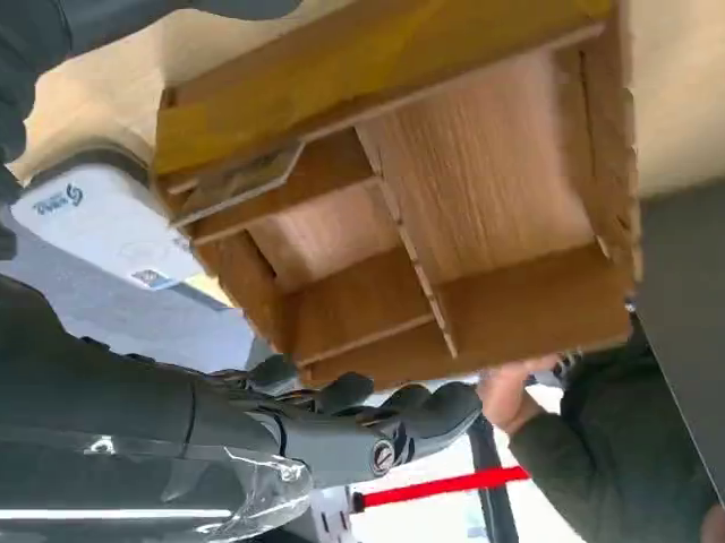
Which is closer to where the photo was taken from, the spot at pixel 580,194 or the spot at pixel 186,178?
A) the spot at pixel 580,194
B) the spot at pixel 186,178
B
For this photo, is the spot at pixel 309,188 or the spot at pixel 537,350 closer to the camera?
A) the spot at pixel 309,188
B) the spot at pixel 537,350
A
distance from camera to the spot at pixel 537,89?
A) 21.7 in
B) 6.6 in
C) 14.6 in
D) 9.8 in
D
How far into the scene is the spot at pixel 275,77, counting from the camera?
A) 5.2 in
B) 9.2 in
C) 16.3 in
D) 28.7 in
B
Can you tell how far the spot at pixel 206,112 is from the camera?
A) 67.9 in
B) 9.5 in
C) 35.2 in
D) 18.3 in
B
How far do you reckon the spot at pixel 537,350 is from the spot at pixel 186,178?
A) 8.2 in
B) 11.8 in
A
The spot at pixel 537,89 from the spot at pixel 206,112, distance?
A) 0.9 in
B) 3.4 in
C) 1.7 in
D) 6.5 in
D
